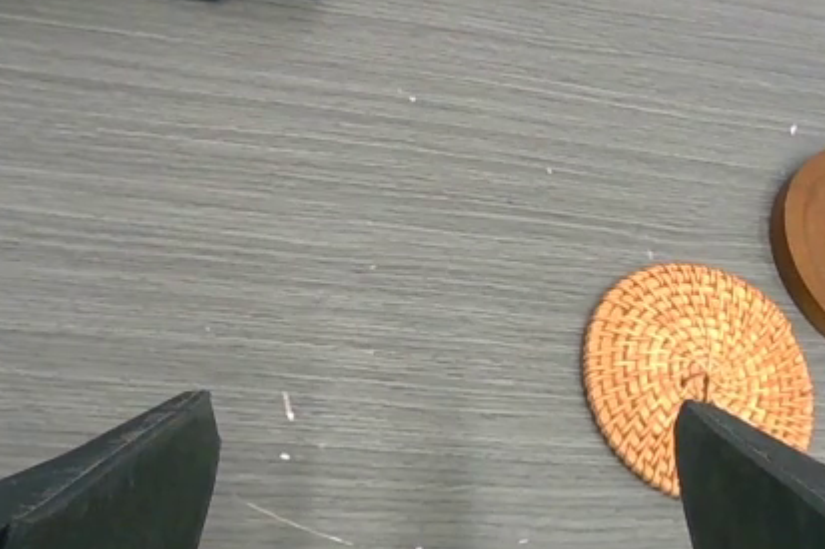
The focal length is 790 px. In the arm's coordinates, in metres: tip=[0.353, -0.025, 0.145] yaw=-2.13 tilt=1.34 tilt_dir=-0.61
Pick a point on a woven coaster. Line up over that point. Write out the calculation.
Woven coaster: pixel (680, 330)
Going straight down, the gripper lands at: (370, 535)
Offset right in the image ≈ 0.118 m
Offset up in the image ≈ 0.083 m
Image right, in the arm's axes = (cos(yaw), sin(yaw)) = (cos(-2.13), sin(-2.13)) = (-0.531, -0.848)
Image up, in the arm's axes = (-sin(yaw), cos(yaw)) = (0.848, -0.531)
Move = offset right * image right + offset up * image up = 0.118 * (-0.531, -0.848) + 0.083 * (0.848, -0.531) = (0.008, -0.144) m
Goal = tip + move = (0.353, -0.025) + (0.008, -0.144) = (0.361, -0.169) m
Distance to move = sqrt(0.008^2 + (-0.144)^2) = 0.144 m
Already lined up (within 0.02 m)? 0.144 >= 0.02, so no
